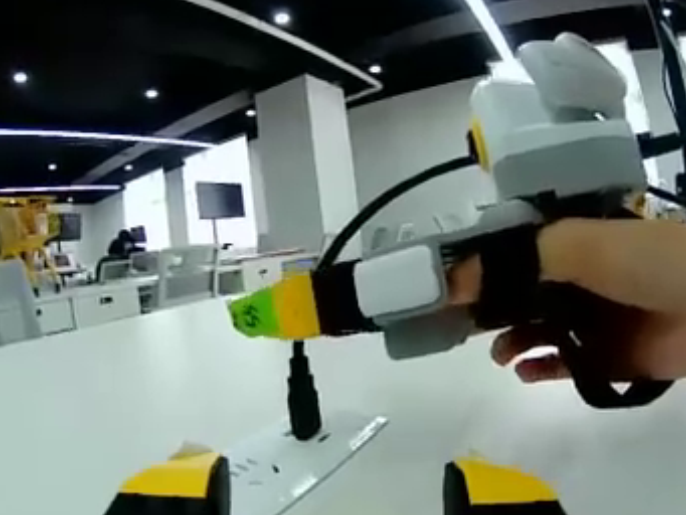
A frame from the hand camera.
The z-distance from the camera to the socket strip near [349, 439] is 21.0 cm.
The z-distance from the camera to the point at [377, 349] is 38.6 cm.
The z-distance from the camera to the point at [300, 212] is 418.6 cm.
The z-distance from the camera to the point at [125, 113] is 465.1 cm.
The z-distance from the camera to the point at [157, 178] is 591.5 cm.
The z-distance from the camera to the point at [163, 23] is 297.3 cm.
